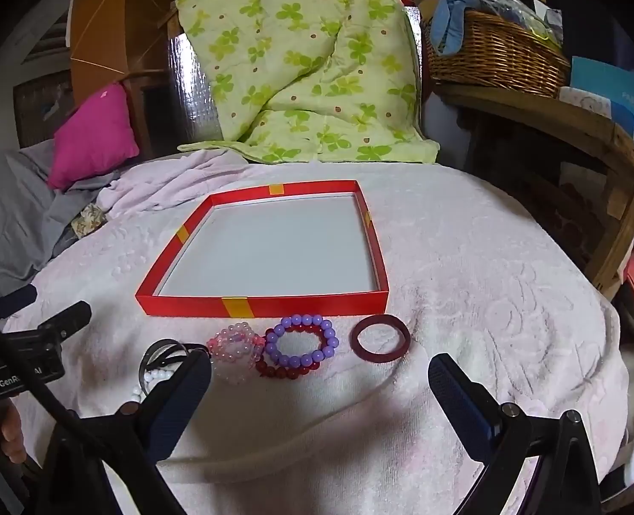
Q1. Locate a shallow red box lid with one point. It may not be in the frame, in which case answer "none".
A1. (267, 307)

Q2. Next: point (451, 226) or point (244, 414), which is closer to the camera?
A2. point (244, 414)

Q3. From the camera, how far is the green floral quilt at (296, 70) (inches)? Just the number. It may not be in the frame, in which case answer "none".
A3. 28.9

